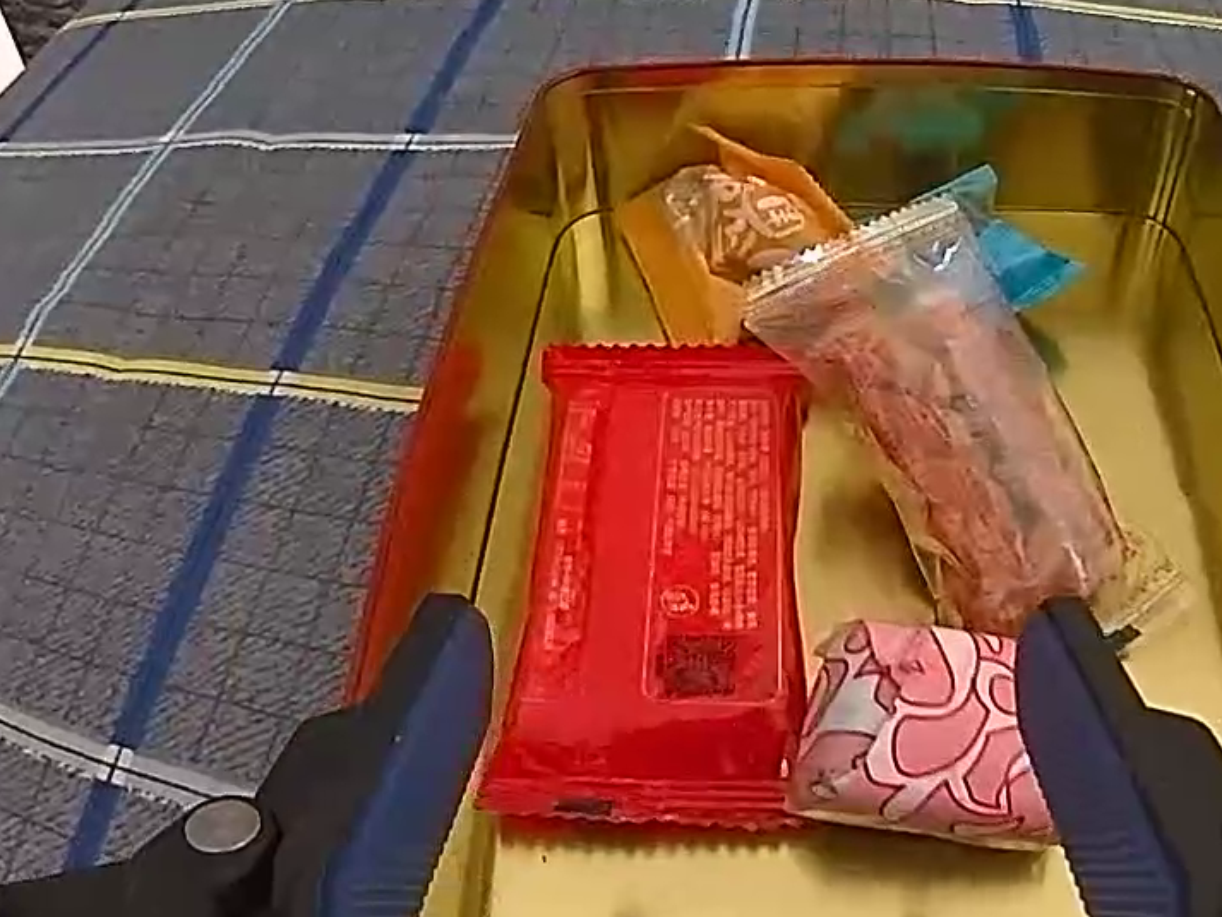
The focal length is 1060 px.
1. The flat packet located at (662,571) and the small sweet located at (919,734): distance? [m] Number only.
0.064
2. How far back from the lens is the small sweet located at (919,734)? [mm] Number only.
158
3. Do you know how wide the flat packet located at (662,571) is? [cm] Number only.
5.1
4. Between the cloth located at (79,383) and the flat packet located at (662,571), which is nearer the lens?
flat packet
